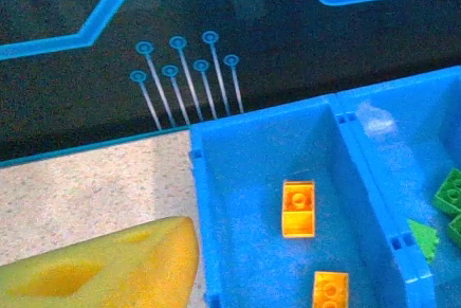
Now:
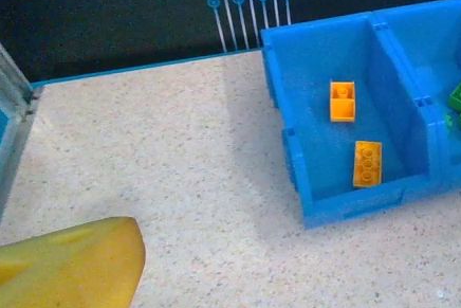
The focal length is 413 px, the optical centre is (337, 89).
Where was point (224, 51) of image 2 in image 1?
[158, 129]
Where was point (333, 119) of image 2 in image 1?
[286, 236]
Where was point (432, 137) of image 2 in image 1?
[414, 296]
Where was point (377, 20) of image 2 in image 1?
[342, 107]
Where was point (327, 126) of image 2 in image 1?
[279, 241]
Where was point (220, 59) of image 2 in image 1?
[152, 142]
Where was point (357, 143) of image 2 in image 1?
[317, 274]
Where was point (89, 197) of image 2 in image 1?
out of view
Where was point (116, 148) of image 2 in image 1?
out of view
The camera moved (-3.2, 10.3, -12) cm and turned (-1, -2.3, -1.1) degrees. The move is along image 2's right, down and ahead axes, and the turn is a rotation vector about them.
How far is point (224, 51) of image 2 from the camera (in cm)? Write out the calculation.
Same point in image 1: (158, 129)
Lens distortion: small
With the camera's turn undone = (158, 129) rotated by (1, 2.3, 1.1) degrees = (177, 118)
Parallax in y = 118 - 51 = 67 px
Pixels from centre = 118 - 89 = 29 px
Depth = (focal length * move down - pixels from centre * move ahead) / parallax = (413 * 10.3 - 29 * (-12)) / 67 = (4253.9 - (-348)) / 67 = 4601.9 / 67 = 68.7 cm
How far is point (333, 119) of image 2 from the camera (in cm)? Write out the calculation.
Same point in image 1: (286, 236)
Lens distortion: small
With the camera's turn undone = (286, 236) rotated by (1, 2.3, 1.1) degrees = (300, 226)
Parallax in y = 226 - 119 = 107 px
Pixels from centre = 226 - 89 = 137 px
Depth = (focal length * move down - pixels from centre * move ahead) / parallax = (413 * 10.3 - 137 * (-12)) / 107 = (4253.9 - (-1644)) / 107 = 5897.9 / 107 = 55.1 cm
